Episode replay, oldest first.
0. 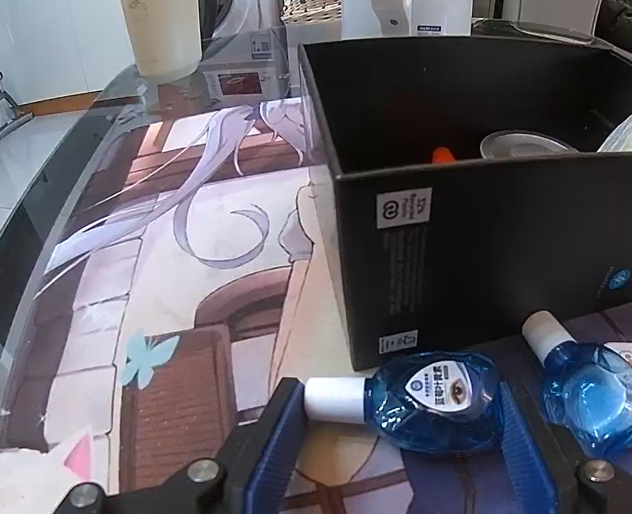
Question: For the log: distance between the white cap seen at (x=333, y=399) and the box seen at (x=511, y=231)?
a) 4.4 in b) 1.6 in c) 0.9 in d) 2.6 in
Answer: d

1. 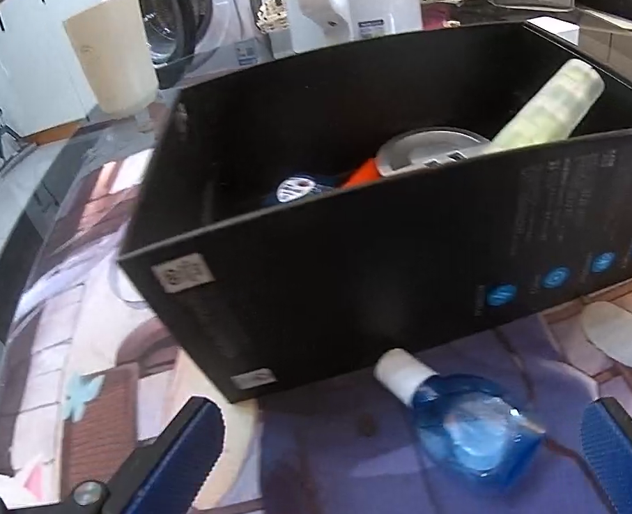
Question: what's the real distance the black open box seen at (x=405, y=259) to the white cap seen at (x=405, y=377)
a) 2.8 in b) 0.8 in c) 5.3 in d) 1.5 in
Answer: d

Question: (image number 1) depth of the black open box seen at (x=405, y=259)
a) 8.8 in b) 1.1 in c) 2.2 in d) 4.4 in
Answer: d

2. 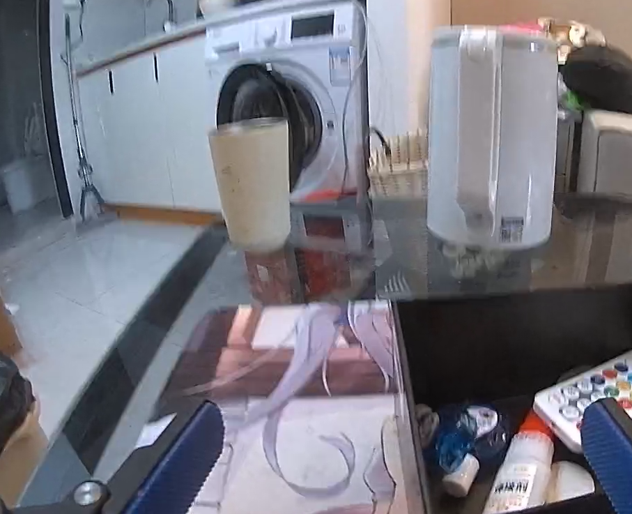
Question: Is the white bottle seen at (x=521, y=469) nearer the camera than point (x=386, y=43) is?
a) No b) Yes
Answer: b

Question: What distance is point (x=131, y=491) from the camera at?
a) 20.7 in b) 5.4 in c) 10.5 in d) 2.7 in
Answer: d

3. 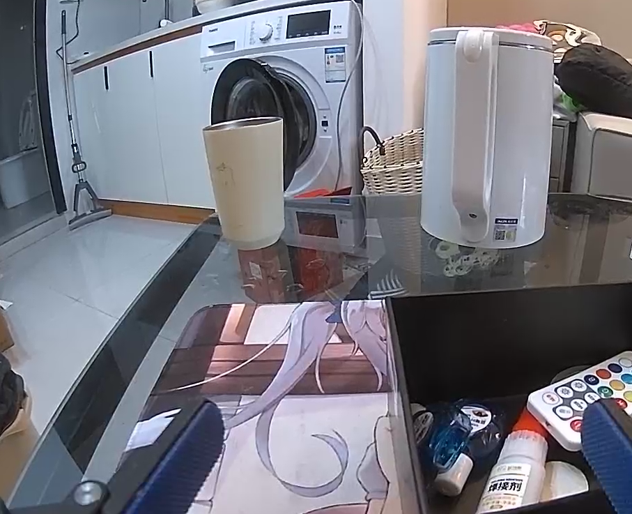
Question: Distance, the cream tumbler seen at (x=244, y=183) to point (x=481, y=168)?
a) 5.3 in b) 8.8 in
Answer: b

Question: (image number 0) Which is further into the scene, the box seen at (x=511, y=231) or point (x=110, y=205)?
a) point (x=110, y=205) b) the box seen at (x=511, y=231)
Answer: a

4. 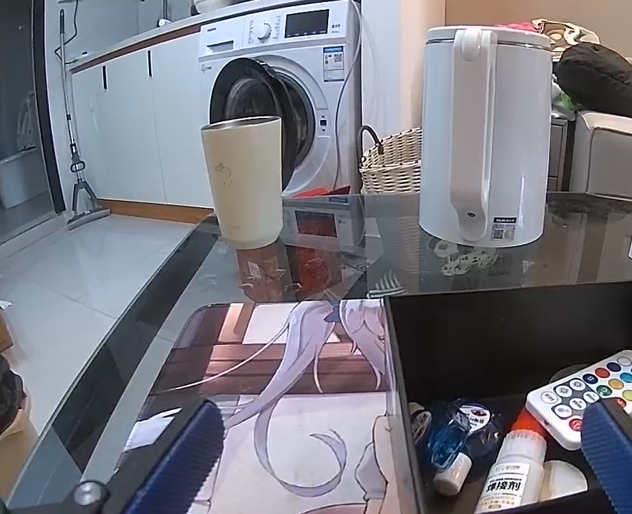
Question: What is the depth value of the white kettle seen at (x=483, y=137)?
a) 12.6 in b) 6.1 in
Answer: a

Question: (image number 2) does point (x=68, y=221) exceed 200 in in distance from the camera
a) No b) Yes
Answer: a

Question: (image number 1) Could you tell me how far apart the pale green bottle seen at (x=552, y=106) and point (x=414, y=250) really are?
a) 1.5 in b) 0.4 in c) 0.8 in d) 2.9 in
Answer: d

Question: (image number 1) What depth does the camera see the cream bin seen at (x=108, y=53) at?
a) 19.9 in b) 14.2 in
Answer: b

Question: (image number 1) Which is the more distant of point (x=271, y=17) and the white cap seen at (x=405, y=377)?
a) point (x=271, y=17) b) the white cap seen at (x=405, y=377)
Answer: a

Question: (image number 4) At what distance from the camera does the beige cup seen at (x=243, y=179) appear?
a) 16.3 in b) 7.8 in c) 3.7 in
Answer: a

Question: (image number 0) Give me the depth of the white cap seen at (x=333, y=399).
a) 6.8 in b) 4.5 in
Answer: b

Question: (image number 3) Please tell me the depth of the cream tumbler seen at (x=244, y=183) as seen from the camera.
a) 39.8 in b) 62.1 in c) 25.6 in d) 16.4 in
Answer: d

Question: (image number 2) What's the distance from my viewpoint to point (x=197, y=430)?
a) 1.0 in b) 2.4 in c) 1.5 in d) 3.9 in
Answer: d

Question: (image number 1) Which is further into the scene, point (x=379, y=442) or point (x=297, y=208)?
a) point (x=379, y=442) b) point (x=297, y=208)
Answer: a

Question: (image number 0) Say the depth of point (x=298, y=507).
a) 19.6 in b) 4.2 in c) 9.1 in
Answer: b

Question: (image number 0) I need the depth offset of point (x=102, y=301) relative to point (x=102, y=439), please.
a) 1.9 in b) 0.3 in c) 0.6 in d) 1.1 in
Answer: a

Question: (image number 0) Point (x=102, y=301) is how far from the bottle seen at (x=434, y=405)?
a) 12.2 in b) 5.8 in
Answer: b

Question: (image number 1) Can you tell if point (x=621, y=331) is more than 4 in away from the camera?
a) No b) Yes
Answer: b

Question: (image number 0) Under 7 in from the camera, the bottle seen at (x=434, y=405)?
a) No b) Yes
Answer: b

